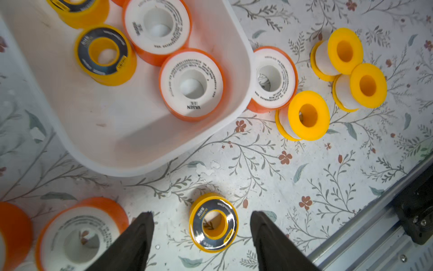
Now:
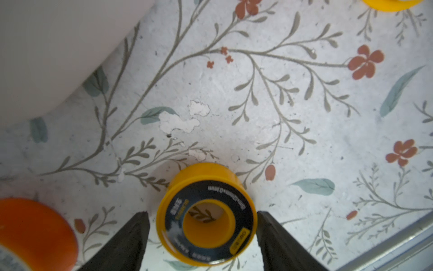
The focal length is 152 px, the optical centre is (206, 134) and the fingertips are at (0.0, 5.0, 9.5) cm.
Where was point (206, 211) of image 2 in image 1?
[210, 223]
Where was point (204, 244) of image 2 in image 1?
[211, 236]
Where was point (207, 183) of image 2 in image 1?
[217, 201]
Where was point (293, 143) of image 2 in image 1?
[256, 189]
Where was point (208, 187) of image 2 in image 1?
[217, 203]
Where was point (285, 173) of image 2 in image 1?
[252, 205]
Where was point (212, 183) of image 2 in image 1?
[219, 201]
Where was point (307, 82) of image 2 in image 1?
[262, 161]
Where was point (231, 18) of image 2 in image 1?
[233, 131]
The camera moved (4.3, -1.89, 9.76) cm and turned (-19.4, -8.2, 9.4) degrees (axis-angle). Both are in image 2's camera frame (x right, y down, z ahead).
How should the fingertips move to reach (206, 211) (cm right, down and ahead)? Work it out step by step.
Same point in image 1: (210, 223)
Lens distortion: small, but non-square pixels can throw off triangulation
Depth ≈ 10.1 cm
Right of the camera ≈ 0.0 cm
Down from the camera ≈ 4.8 cm
From the fingertips = (right, down, depth) − fingertips = (0.0, 4.8, 10.1) − (0.0, 5.0, 9.5) = (0.0, -0.2, 0.6) cm
Is that point where the fingertips would close? maybe
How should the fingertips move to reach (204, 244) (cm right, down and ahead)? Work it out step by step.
Same point in image 1: (211, 236)
Lens distortion: small
Without the rotation = (211, 236) rotated by (19.4, 8.2, -9.4) degrees = (242, 171)
Disparity in y = 171 − 244 = -73 px
Pixels from centre = 171 − 134 = 37 px
Depth = (focal length × move down − pixels from centre × move ahead) ÷ disparity = (152 × (-1.89) − 37 × 9.76) ÷ (-73) = (-287.28 − 361.12) ÷ (-73) = -648.4 ÷ (-73) = 8.9 cm
Right of the camera ≈ -0.1 cm
Down from the camera ≈ 6.0 cm
From the fingertips = (right, down, depth) − fingertips = (-0.1, 6.0, 8.9) − (0.0, 5.0, 9.5) = (-0.1, 1.0, -0.6) cm
Is that point where the fingertips would close? yes
